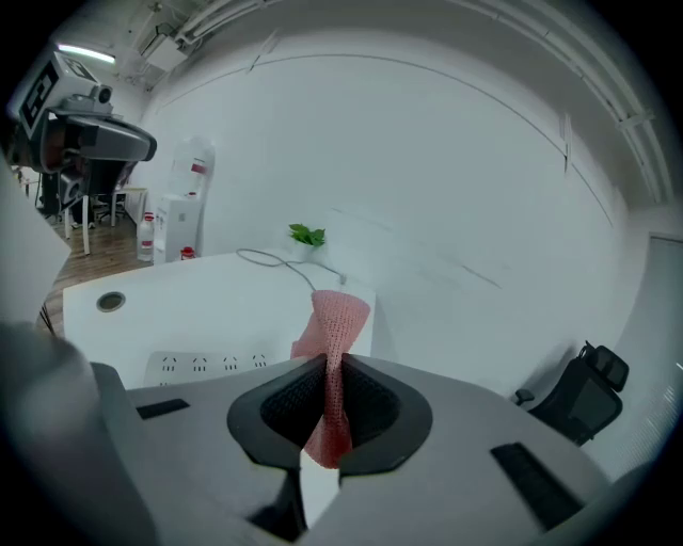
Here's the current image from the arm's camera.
Operator: Do you have the cloth in sight?
Robot: yes
Operator: Find the distance between point (415, 276) and the camera. Give it in centimeters. No need to be exact.
Robot: The camera sees point (415, 276) at a depth of 76 cm.
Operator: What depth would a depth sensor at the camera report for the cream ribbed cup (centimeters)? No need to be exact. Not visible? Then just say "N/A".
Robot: N/A
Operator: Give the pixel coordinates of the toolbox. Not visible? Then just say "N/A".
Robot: N/A
